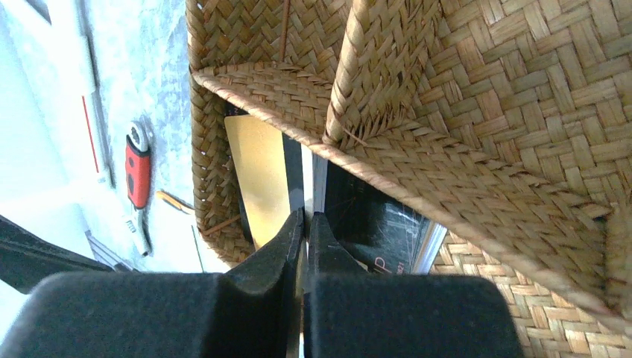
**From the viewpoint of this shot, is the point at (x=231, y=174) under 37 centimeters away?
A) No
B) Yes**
B

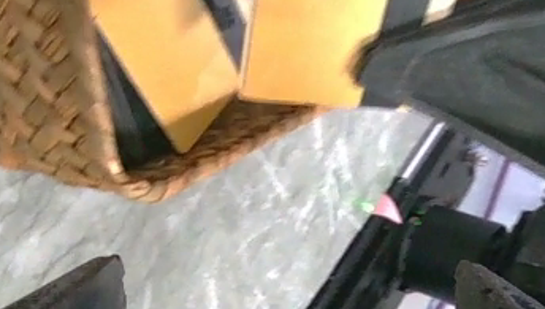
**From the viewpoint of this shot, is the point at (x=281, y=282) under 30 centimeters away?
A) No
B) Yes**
A

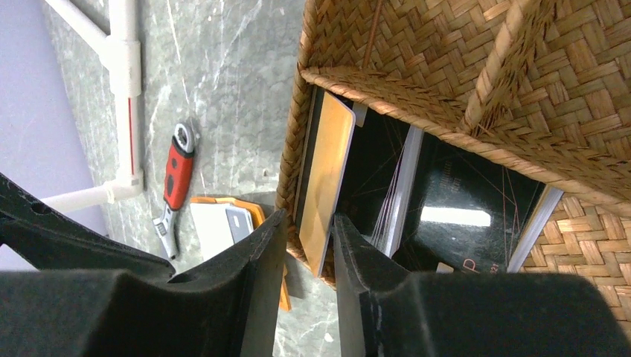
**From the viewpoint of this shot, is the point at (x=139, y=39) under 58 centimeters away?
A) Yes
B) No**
A

